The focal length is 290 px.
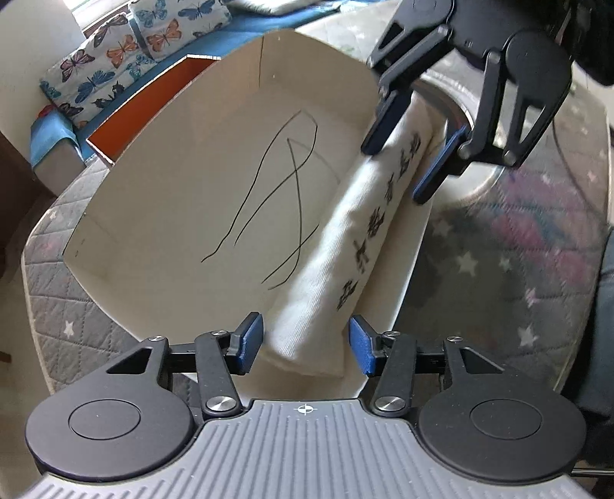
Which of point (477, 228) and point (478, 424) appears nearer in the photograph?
point (478, 424)

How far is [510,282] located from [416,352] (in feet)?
0.75

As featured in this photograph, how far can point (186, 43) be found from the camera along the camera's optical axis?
1.23 m

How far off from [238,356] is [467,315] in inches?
8.57

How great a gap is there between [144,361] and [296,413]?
0.06m

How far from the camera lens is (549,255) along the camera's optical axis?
241 millimetres

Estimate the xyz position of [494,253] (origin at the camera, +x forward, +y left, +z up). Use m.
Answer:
(0.250, -0.193, 0.002)

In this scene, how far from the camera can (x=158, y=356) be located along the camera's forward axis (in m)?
0.08

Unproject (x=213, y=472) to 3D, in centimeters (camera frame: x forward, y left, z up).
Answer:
(3.9, 1.6, -3.8)

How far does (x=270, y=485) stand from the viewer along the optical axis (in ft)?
0.12

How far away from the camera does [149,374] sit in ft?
0.22

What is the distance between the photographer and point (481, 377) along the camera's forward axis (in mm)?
62

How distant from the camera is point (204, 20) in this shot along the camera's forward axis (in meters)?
1.20

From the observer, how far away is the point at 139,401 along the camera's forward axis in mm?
54

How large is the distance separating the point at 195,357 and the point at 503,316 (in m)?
0.26

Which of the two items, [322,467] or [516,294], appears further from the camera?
[516,294]

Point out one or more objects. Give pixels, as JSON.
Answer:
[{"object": "shopping bag", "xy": [345, 253]}, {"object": "big white cardboard sheet", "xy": [184, 184]}, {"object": "orange box", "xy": [154, 100]}]
